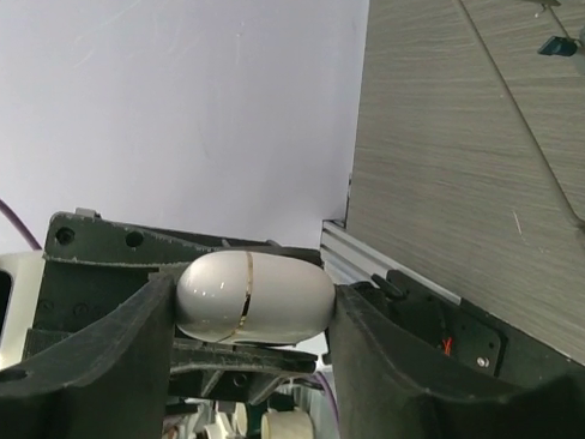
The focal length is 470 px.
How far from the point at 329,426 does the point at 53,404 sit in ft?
2.828

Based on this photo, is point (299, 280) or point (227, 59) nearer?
point (299, 280)

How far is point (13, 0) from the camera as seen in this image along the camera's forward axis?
0.570m

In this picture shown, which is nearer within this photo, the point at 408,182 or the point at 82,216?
the point at 82,216

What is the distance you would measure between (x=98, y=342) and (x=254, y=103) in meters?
0.670

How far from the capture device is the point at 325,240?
2.710ft

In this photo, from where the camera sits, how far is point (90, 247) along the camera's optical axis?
0.620ft

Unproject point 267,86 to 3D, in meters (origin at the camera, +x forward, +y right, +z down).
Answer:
(0.728, -0.039, -0.203)

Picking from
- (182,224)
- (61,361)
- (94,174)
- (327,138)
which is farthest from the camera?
(327,138)

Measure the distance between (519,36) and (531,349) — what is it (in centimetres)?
29.1

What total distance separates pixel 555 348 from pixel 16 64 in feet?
2.257

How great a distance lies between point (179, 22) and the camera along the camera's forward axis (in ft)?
2.146

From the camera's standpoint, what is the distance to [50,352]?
8.4 centimetres

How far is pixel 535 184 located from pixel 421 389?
0.431 meters

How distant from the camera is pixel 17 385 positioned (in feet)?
0.202

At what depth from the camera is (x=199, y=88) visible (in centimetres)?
68.9

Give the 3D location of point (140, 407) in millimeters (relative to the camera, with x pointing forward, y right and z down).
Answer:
(91, -30, 38)

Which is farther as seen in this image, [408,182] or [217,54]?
[217,54]

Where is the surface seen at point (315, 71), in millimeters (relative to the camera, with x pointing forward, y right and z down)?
(752, 36, -233)

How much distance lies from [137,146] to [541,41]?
50.9 centimetres

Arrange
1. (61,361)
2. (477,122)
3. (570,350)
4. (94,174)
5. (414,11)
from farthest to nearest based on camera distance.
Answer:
1. (94,174)
2. (414,11)
3. (477,122)
4. (570,350)
5. (61,361)

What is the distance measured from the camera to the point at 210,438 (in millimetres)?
1391

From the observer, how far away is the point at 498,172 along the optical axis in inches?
18.95
